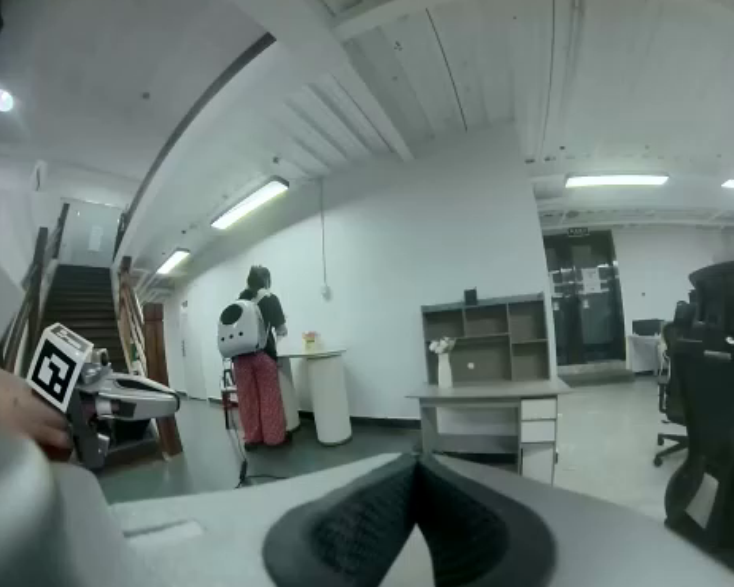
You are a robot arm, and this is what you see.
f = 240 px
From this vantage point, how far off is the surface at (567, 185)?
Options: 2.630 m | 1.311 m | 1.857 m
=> 1.857 m
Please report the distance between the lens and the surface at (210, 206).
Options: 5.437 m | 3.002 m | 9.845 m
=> 3.002 m
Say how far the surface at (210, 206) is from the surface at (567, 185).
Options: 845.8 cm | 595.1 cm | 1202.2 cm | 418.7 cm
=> 418.7 cm
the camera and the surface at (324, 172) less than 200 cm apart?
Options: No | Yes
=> No
